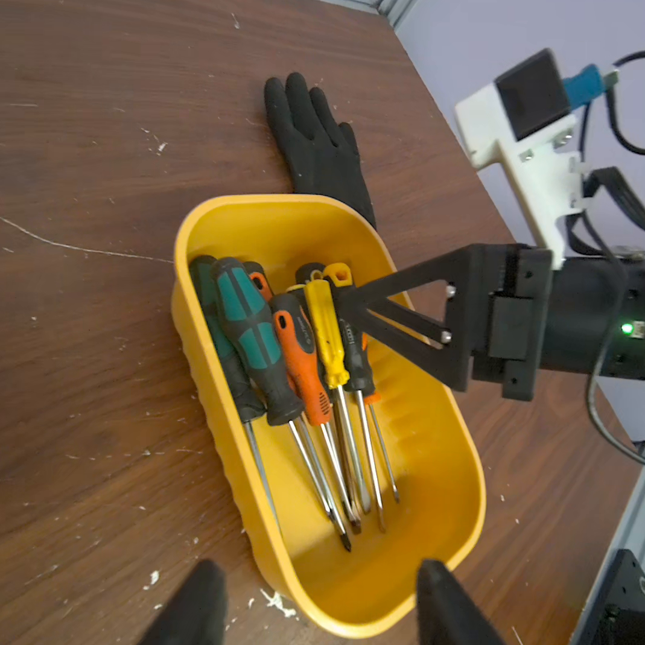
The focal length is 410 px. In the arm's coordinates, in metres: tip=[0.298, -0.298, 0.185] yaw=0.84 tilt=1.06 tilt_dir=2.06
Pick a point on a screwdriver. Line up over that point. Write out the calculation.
Screwdriver: at (248, 400)
Going straight down, the gripper lands at: (155, 566)
Gap right in the picture ≈ 0.034 m
Gap up in the picture ≈ 0.085 m
Picture right, in the arm's axes = (cos(yaw), sin(yaw)) = (cos(0.84), sin(0.84)) = (0.667, 0.745)
Picture up, in the arm's axes = (-sin(yaw), cos(yaw)) = (-0.745, 0.667)
Move = gap right × picture right + gap up × picture up = 0.034 × (0.667, 0.745) + 0.085 × (-0.745, 0.667) = (-0.041, 0.082) m
Target = tip + move = (0.298, -0.298) + (-0.041, 0.082) = (0.257, -0.216) m
Distance to move = √((-0.041)² + 0.082²) = 0.092 m
Lined up before the move (within 0.02 m)? 0.092 ≥ 0.02, so no
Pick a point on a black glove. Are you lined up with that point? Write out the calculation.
Black glove: at (316, 142)
Going straight down, the gripper lands at: (155, 566)
Gap right in the picture ≈ 0.082 m
Gap up in the picture ≈ 0.340 m
Picture right, in the arm's axes = (cos(yaw), sin(yaw)) = (cos(0.84), sin(0.84)) = (0.667, 0.745)
Picture up, in the arm's axes = (-sin(yaw), cos(yaw)) = (-0.745, 0.667)
Move = gap right × picture right + gap up × picture up = 0.082 × (0.667, 0.745) + 0.340 × (-0.745, 0.667) = (-0.199, 0.288) m
Target = tip + move = (0.298, -0.298) + (-0.199, 0.288) = (0.099, -0.010) m
Distance to move = √((-0.199)² + 0.288²) = 0.350 m
Lined up (within 0.02 m)? 0.350 ≥ 0.02, so no
